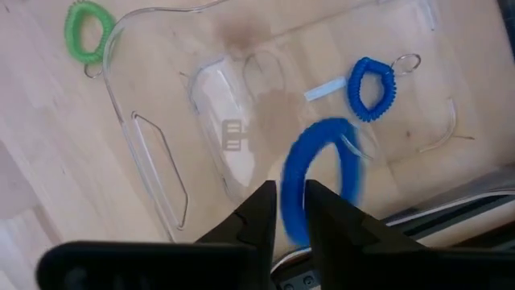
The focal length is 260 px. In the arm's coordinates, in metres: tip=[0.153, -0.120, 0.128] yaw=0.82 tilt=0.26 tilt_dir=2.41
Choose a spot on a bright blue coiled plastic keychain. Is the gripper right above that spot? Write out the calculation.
Bright blue coiled plastic keychain: at (323, 174)
Spot straight below the gripper: (271, 154)
Offset right in the image ≈ 0.051 m
Offset up in the image ≈ -0.019 m
Image right, in the arm's axes = (cos(yaw), sin(yaw)) = (cos(0.82), sin(0.82)) = (0.682, 0.731)
Image up, in the arm's axes = (-sin(yaw), cos(yaw)) = (-0.731, 0.682)
Move = offset right × image right + offset up × image up = 0.051 × (0.682, 0.731) + (-0.019) × (-0.731, 0.682) = (0.049, 0.024) m
Goal = tip + move = (0.153, -0.120) + (0.049, 0.024) = (0.202, -0.096) m
Distance to move = √(0.049² + 0.024²) = 0.055 m
Lined up (within 0.02 m)? 0.055 ≥ 0.02, so no
